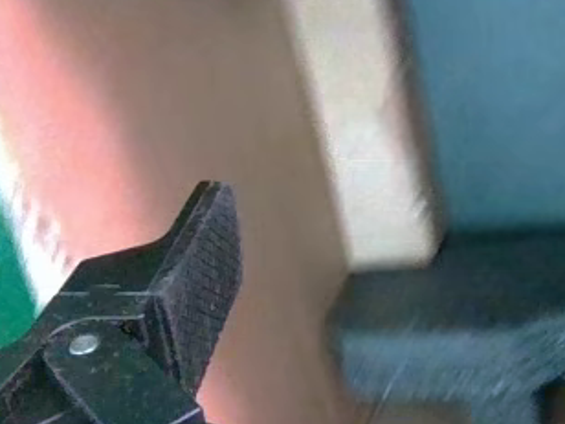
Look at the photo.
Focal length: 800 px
- the spot at <386, 72> range from camera (meters): 0.431
- estimated depth of the spot at <340, 92> (meters): 0.441
- Distance (the spot at <516, 182>, the spot at <386, 72>) (meters): 0.106
- sensor-to-spot at <516, 182> distance (meters): 0.461
- depth reading for the spot at <454, 65> (meters): 0.438
- the spot at <424, 50> camera range (meters): 0.440
- est. distance the spot at <413, 100> to the spot at <340, 92> (meters): 0.045
